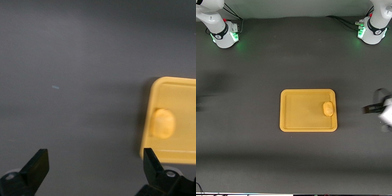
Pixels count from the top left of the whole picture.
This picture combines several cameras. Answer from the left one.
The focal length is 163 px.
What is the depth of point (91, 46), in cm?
42.6
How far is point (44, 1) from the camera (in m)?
0.39
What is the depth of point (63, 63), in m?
0.43
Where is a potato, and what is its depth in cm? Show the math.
Pixel: (164, 123)
Edge pixels: (161, 138), (165, 109)
Apparent size = sqrt((165 - 161)^2 + (138 - 109)^2) = 29 px
True size: about 8.4 cm
Depth = focal length * true size / apparent size = 163 * 8.4 / 29 = 47.2 cm
